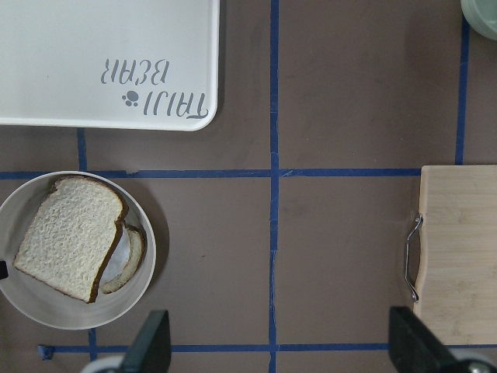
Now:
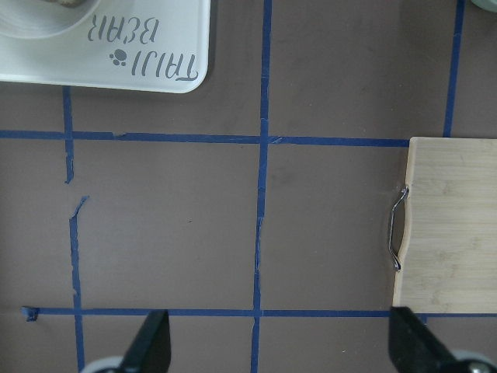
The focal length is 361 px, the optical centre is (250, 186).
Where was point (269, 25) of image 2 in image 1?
[276, 62]
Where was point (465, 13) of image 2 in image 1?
[470, 42]
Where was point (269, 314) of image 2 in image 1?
[285, 348]
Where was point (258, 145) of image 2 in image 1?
[269, 179]
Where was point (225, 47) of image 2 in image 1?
[234, 84]
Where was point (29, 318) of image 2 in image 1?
[44, 357]
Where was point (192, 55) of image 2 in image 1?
[202, 94]
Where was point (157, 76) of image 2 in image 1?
[168, 115]
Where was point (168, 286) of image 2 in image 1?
[182, 322]
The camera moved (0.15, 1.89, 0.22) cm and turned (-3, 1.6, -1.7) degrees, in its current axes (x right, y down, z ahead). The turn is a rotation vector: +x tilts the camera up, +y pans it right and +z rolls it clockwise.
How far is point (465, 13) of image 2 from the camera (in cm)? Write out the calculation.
Match in image 1: (470, 42)
Lens distortion: small
With the camera's turn undone = (470, 42) rotated by (3, -1.6, 1.7) degrees = (465, 29)
Parallax in y = 29 - 13 = 16 px
Pixels from centre = 29 - 186 = -157 px
Depth = (focal length * move down - pixels from centre * move ahead) / parallax = (361 * 1.89 - (-157) * 0.22) / 16 = (682.29 - (-34.54)) / 16 = 716.83 / 16 = 44.8 cm
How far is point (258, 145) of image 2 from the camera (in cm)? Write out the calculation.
Match in image 1: (269, 179)
Lens distortion: small
With the camera's turn undone = (269, 179) rotated by (3, -1.6, 1.7) degrees = (259, 160)
Parallax in y = 160 - 145 = 15 px
Pixels from centre = 160 - 186 = -26 px
Depth = (focal length * move down - pixels from centre * move ahead) / parallax = (361 * 1.89 - (-26) * 0.22) / 15 = (682.29 - (-5.72)) / 15 = 688.01 / 15 = 45.9 cm
